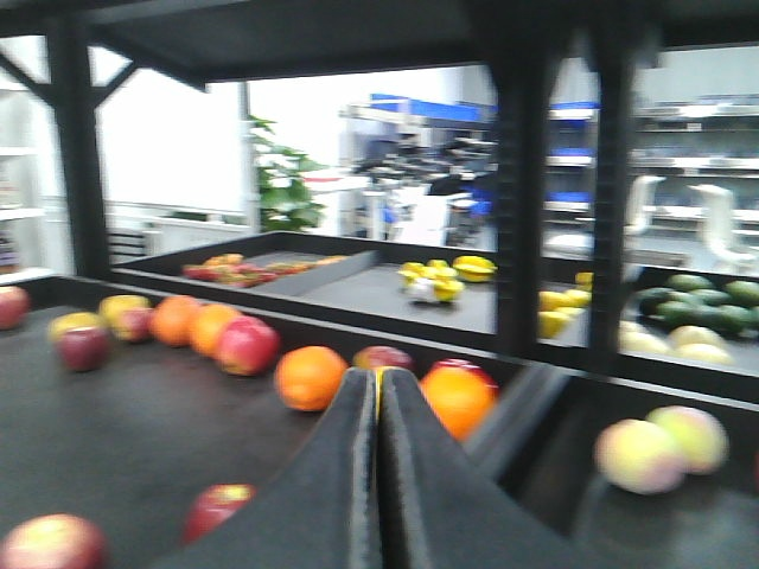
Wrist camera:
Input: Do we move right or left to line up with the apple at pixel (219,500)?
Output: Left.
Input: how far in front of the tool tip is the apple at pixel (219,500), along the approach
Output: 29.3 cm more.
